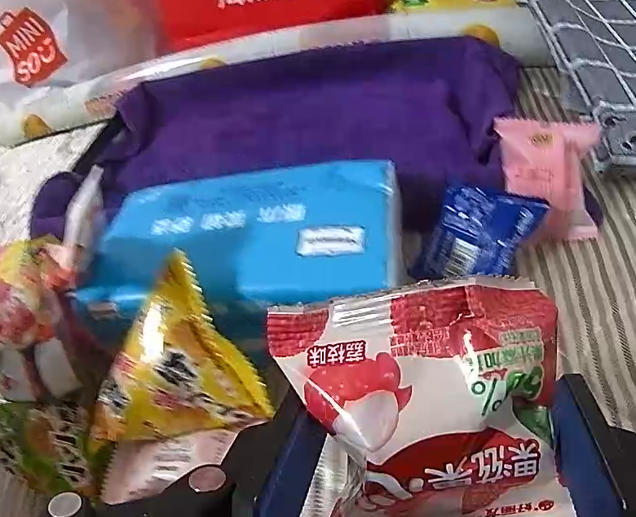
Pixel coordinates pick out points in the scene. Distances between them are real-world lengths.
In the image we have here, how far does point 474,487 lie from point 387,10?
467mm

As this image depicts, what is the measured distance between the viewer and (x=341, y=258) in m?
0.201

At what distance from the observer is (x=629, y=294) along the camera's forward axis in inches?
8.59

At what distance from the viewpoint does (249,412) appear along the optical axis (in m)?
0.192

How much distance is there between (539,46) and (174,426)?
39.9 cm

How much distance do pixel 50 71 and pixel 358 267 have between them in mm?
495

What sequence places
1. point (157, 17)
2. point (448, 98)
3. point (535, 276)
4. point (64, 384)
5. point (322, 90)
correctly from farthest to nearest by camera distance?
point (157, 17), point (322, 90), point (448, 98), point (535, 276), point (64, 384)

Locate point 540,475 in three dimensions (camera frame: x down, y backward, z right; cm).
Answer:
(4.8, -9.4, 4.6)

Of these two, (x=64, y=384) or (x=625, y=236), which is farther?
(x=625, y=236)

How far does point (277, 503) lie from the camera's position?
80 millimetres

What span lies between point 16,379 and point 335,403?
17.0 cm

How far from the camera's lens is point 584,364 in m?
0.200

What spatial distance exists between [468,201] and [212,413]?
0.518ft

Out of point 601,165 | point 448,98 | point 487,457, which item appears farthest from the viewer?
point 448,98

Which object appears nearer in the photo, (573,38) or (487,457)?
(487,457)

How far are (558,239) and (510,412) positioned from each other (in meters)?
0.189

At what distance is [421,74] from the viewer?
393 millimetres

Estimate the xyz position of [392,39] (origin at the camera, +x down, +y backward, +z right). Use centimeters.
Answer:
(-19.0, -40.5, 5.8)

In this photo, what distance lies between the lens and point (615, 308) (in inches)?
8.48

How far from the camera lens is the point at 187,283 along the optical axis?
7.49 inches

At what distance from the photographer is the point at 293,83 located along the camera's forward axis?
1.417 ft

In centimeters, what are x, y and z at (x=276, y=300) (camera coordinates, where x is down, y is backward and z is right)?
(1.7, -20.1, -1.7)
